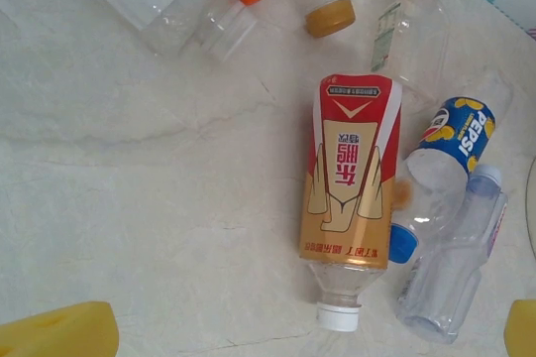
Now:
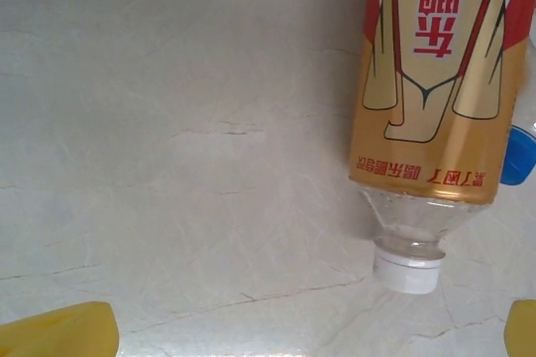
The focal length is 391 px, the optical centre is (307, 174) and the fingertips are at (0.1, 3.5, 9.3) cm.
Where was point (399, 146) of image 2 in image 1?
[329, 234]
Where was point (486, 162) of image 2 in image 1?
[378, 243]
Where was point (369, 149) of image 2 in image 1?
[311, 237]
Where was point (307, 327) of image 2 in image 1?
out of view
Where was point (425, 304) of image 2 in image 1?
[354, 355]
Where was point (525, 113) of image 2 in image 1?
[406, 217]
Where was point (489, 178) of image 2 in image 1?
[381, 253]
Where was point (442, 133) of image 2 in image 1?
[352, 226]
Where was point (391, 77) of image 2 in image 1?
[323, 195]
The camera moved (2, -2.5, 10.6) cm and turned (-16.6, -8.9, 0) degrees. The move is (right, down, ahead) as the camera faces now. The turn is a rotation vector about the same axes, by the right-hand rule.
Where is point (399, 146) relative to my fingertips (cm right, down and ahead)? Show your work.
Same point in image 1: (329, 234)
Lens distortion: small
Without the rotation = (329, 234) rotated by (16.6, 8.9, 0) degrees = (391, 120)
Disparity in y = 120 - 146 = -26 px
Pixels from centre = 120 - 174 = -54 px
Depth = (focal length * move down - pixels from centre * move ahead) / disparity = (391 * (-2.5) - (-54) * 10.6) / (-26) = (-977.5 - (-572.4)) / (-26) = -405.1 / (-26) = 15.6 cm
Right of the camera = (x - centre x) * depth / focal length = (399 - 307) * 15.6 / 391 = 3.7 cm
Down from the camera = (y - centre y) * depth / focal length = (146 - 174) * 15.6 / 391 = -1.1 cm
From the fingertips = (right, down, depth) - fingertips = (3.7, -1.1, 15.6) - (0.1, 3.5, 9.3) = (3.6, -4.6, 6.3) cm
Is that point where the fingertips would close? no
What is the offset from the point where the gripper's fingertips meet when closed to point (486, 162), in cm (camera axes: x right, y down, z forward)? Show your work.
Same point in image 1: (378, 243)
Lens distortion: small
Without the rotation = (378, 243) rotated by (16.6, 8.9, 0) degrees = (443, 129)
Disparity in x = 443 - 486 = -43 px
Pixels from centre = 443 - 307 = 136 px
Depth = (focal length * move right - pixels from centre * move ahead) / disparity = (391 * 2 - 136 * 10.6) / (-43) = (782 - 1441.6) / (-43) = -659.6 / (-43) = 15.3 cm
Right of the camera = (x - centre x) * depth / focal length = (486 - 307) * 15.3 / 391 = 7.0 cm
Down from the camera = (y - centre y) * depth / focal length = (162 - 174) * 15.3 / 391 = -0.5 cm
From the fingertips = (right, down, depth) - fingertips = (7.0, -0.5, 15.3) - (0.1, 3.5, 9.3) = (6.9, -4.0, 6.0) cm
Is that point where the fingertips would close? no
